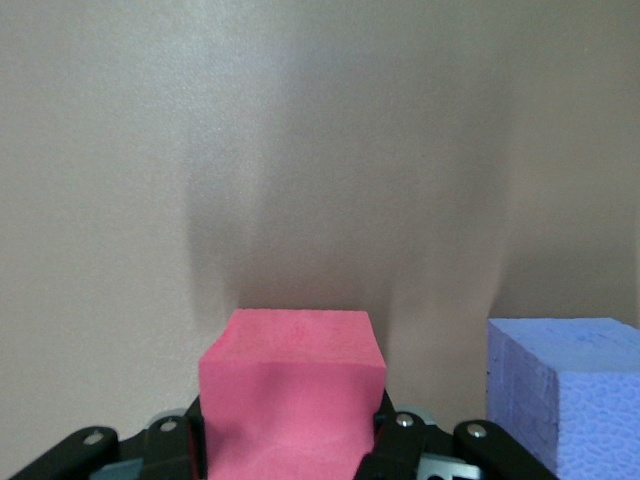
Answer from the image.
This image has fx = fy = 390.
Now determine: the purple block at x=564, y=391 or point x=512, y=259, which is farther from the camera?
Point x=512, y=259

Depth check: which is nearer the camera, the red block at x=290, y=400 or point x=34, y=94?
The red block at x=290, y=400

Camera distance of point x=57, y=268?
Around 17.1 cm

